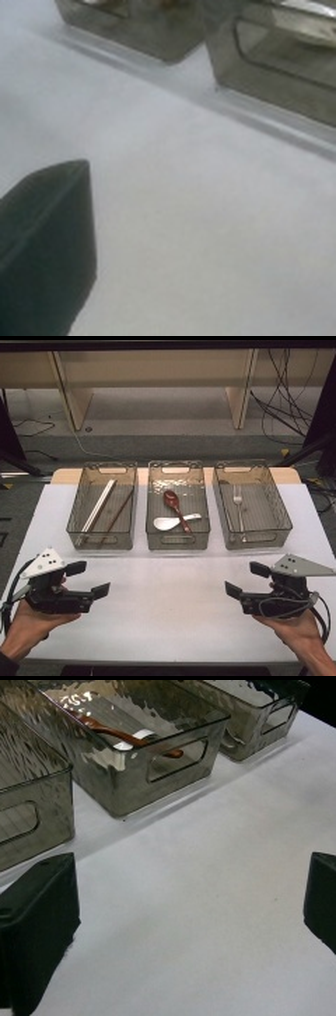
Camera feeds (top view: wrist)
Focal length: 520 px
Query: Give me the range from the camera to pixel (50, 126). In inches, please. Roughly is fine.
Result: About 15 in from the camera.
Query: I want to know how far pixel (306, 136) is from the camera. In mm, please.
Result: 299 mm from the camera.
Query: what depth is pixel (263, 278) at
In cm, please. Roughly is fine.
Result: The depth is 24 cm.
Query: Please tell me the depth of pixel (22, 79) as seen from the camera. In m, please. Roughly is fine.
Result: Pixel (22, 79) sits about 0.43 m away.
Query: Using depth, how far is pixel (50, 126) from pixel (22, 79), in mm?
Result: Straight line: 77 mm.
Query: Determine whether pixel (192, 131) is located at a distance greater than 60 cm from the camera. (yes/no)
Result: no
